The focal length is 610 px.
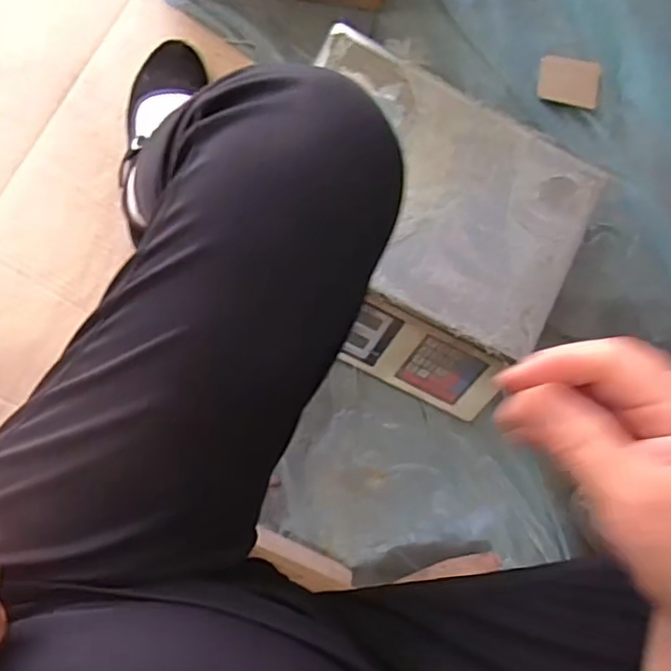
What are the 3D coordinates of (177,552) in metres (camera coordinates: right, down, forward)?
(-0.088, 0.121, 0.343)

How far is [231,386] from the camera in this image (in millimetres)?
334

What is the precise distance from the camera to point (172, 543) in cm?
33.9

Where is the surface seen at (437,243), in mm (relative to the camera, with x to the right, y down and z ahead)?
(104, -93, 626)

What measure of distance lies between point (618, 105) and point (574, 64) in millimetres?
80

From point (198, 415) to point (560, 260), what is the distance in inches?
18.31

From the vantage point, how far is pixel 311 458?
0.700 metres

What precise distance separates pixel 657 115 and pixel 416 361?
45.8cm

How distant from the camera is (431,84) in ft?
2.057

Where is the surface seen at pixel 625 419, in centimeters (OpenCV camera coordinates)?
(11.5, 3.3, 24.3)

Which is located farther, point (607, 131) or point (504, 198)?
point (607, 131)

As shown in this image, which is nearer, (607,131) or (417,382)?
(417,382)

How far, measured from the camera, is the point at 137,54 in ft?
2.199

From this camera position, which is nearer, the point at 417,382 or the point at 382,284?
the point at 382,284

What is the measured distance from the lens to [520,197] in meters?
0.648

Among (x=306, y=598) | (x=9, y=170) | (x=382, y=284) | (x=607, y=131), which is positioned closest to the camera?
(x=306, y=598)

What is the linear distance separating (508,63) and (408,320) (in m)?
0.360

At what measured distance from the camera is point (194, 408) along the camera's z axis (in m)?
0.322

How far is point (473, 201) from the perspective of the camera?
25.14 inches

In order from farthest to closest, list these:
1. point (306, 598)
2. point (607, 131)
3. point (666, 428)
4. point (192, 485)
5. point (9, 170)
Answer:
point (607, 131) > point (9, 170) > point (306, 598) > point (192, 485) > point (666, 428)

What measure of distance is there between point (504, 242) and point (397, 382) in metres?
0.192

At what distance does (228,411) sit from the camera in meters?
0.348

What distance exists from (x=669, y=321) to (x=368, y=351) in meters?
0.394
